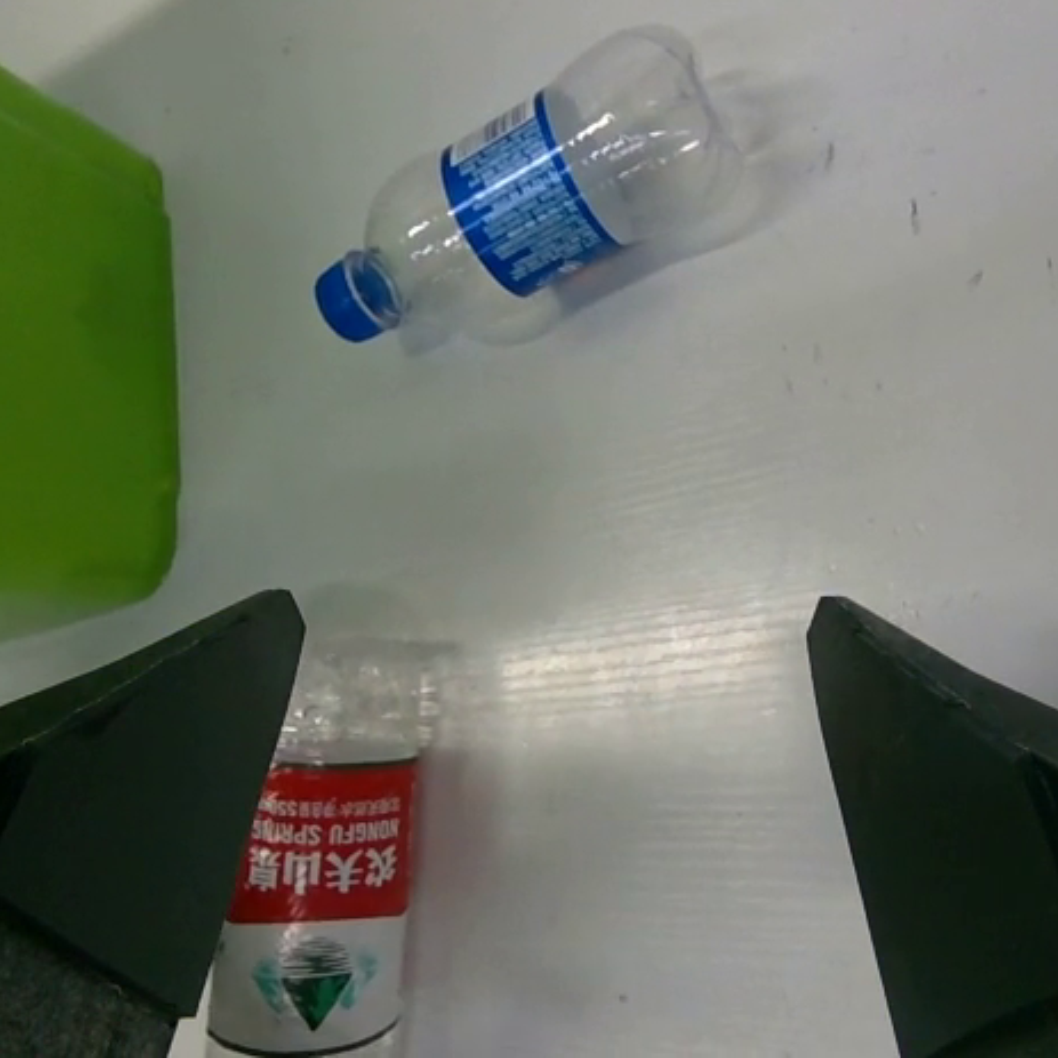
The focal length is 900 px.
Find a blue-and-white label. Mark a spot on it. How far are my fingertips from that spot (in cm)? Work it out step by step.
Where the fingertips would meet: at (548, 618), depth ≈ 14.9 cm
Blue-and-white label: at (515, 202), depth ≈ 28.3 cm
Ahead = object depth − fingertip depth = 28.3 − 14.9 = 13.4 cm
Right of the fingertips ≈ -1.6 cm
Down from the fingertips ≈ -11.4 cm
Straight-line distance = √(ahead² + right² + down²) = √(13.4² + (-1.6)² + (-11.4)²) = 17.7 cm
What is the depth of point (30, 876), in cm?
8.0
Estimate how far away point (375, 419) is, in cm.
36.6
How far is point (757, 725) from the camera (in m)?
0.280
